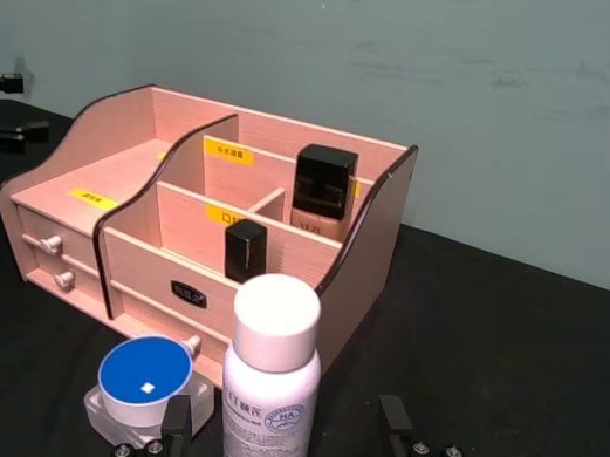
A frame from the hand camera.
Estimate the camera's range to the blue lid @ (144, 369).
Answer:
It's roughly 10.5 in from the lens.
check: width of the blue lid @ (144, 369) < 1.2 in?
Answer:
no
